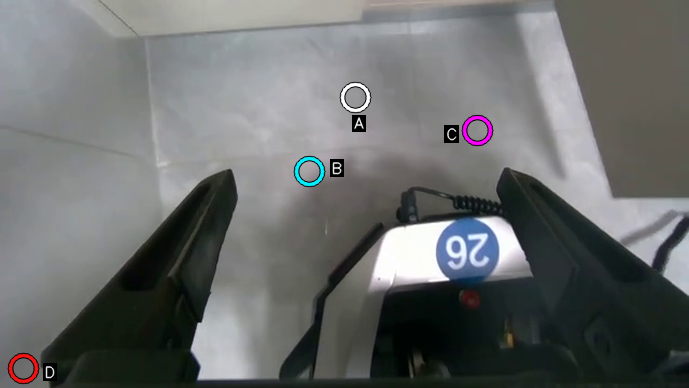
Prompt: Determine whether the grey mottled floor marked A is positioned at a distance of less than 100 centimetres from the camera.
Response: yes

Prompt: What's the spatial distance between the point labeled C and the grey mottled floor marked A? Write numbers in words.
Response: twenty-eight centimetres

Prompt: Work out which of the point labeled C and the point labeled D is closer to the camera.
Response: the point labeled D

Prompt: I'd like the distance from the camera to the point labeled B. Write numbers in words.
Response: seventy-five centimetres

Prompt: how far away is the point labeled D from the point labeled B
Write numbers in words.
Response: fifty-two centimetres

